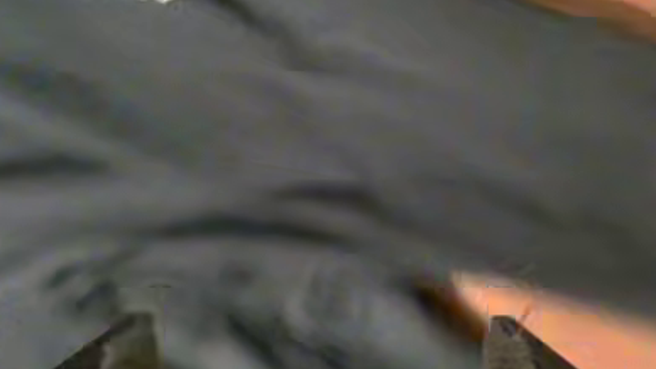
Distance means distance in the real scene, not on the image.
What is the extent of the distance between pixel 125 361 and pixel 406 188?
0.571ft

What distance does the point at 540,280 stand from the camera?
24.2 centimetres

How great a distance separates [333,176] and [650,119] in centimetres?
13.1

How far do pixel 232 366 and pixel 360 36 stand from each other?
0.172 m

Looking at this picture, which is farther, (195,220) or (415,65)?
(195,220)

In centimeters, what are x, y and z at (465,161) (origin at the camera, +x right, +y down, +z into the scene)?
(5.9, -1.0, 23.5)

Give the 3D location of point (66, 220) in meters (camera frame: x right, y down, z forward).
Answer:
(-0.130, 0.018, 0.273)

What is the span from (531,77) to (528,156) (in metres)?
0.033

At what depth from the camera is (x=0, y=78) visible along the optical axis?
25.9 centimetres

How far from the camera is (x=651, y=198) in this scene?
0.743 ft

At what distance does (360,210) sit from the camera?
247 mm

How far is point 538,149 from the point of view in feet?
0.750

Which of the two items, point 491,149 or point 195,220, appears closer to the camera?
point 491,149

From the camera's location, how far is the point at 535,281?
9.56 inches

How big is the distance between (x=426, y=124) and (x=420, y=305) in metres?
0.083

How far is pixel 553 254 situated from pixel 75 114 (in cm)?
22.7

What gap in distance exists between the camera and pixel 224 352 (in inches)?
10.89

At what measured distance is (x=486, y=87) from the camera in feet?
0.741

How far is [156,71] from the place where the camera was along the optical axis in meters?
0.246

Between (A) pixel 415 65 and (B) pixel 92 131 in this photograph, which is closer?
(A) pixel 415 65

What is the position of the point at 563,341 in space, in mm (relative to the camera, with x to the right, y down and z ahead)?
(105, 69, 248)
